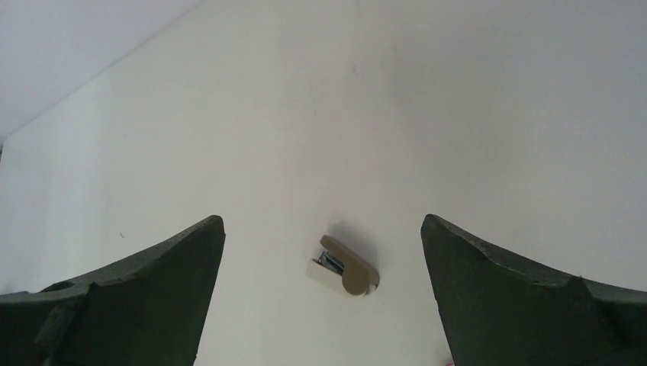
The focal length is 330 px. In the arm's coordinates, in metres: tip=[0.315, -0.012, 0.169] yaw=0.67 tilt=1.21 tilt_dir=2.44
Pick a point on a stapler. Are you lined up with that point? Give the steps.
Stapler: at (343, 265)
Going straight down, the gripper lands at: (410, 245)
Offset right in the image ≈ -0.055 m
Offset up in the image ≈ -0.016 m
Image right, in the arm's axes = (cos(yaw), sin(yaw)) = (cos(0.67), sin(0.67)) = (0.784, 0.621)
Image up, in the arm's axes = (-sin(yaw), cos(yaw)) = (-0.621, 0.784)
Move = offset right × image right + offset up × image up = -0.055 × (0.784, 0.621) + (-0.016) × (-0.621, 0.784) = (-0.033, -0.047) m
Goal = tip + move = (0.315, -0.012) + (-0.033, -0.047) = (0.282, -0.059) m
Distance to move = √((-0.033)² + (-0.047)²) = 0.057 m
Lined up (within 0.02 m)? 0.057 ≥ 0.02, so no
